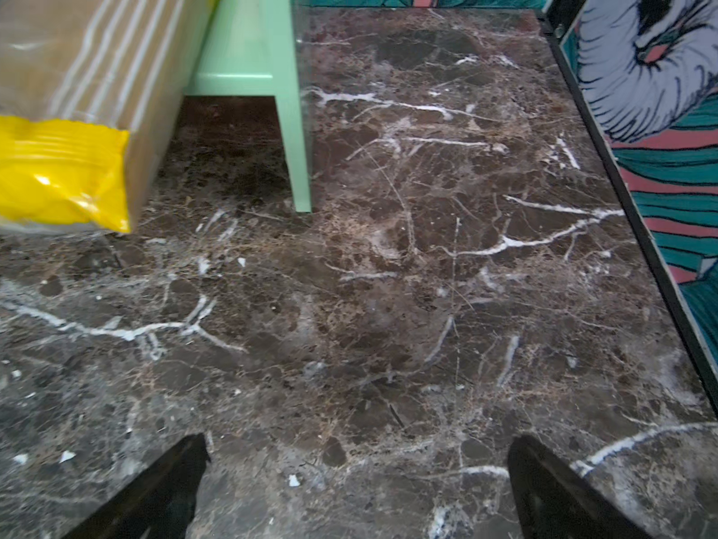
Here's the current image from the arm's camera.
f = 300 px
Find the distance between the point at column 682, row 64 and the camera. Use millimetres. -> Approximately 316 mm.
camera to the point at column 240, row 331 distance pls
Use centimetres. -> Close to 22.8 cm.
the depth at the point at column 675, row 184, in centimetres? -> Approximately 32.4 cm.
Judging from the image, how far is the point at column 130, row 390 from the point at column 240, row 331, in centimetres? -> They're about 8.2 cm apart.
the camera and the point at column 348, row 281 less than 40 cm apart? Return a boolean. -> true
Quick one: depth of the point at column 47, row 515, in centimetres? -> It's 18.1 cm away.
